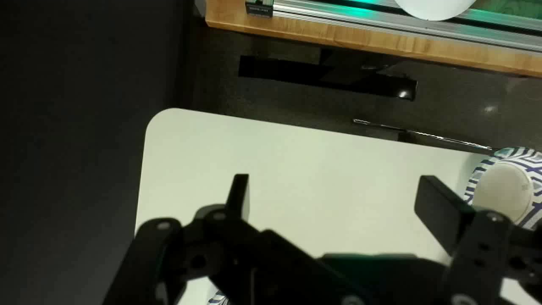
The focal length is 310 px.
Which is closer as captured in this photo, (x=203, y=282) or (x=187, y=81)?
(x=203, y=282)

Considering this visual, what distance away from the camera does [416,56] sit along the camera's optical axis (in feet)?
1.547

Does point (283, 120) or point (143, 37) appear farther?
point (283, 120)

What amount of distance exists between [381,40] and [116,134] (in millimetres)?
569

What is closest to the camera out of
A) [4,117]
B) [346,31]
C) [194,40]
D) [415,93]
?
[346,31]

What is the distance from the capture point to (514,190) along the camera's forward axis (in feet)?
1.533

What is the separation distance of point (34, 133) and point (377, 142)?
0.699 m

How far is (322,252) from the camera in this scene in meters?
0.470

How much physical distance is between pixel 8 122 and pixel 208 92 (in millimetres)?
609

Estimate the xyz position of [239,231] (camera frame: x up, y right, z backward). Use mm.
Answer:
(-26, -11, -104)

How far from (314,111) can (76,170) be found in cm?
78.7

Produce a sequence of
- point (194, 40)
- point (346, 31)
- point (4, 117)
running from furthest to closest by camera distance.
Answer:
point (194, 40) → point (4, 117) → point (346, 31)

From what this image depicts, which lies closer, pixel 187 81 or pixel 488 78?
pixel 187 81

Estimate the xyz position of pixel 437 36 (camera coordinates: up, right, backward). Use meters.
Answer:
(0.171, 0.237, -0.451)

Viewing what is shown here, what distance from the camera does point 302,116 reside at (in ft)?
3.833

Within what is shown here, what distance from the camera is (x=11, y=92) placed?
64.6 cm

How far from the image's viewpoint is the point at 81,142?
0.685 m

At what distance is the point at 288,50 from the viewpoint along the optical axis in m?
1.142

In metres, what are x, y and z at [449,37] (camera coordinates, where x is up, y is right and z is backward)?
(0.167, 0.253, -0.447)

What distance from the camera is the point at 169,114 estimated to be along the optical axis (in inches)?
17.47

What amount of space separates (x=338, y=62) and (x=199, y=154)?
1.443 feet

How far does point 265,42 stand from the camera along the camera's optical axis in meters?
1.137

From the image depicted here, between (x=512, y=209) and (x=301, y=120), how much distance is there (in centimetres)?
77.4
